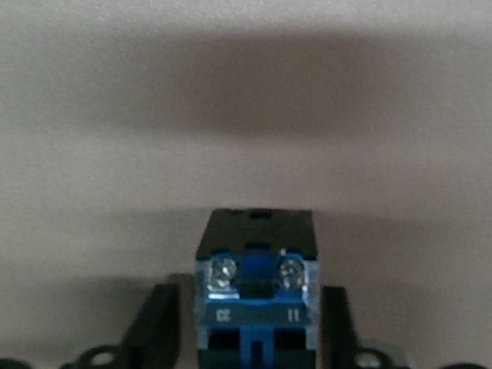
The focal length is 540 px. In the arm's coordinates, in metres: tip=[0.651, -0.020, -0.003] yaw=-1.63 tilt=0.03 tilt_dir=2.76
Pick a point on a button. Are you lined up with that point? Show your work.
Button: at (257, 309)
Spot straight below the gripper: (252, 318)
Error right in the image ≈ 0.004 m
Error up in the image ≈ 0.022 m
Image right, in the arm's axes = (cos(yaw), sin(yaw)) = (cos(-1.63), sin(-1.63)) = (-0.059, -0.998)
Image up, in the arm's axes = (-sin(yaw), cos(yaw)) = (0.998, -0.059)
Move = error right × image right + error up × image up = 0.004 × (-0.059, -0.998) + 0.022 × (0.998, -0.059) = (0.022, -0.005) m
New position = tip + move = (0.651, -0.020) + (0.022, -0.005) = (0.673, -0.025) m
Distance to move = √(0.022² + (-0.005)²) = 0.023 m
Lined up (within 0.02 m)? 0.023 ≥ 0.02, so no
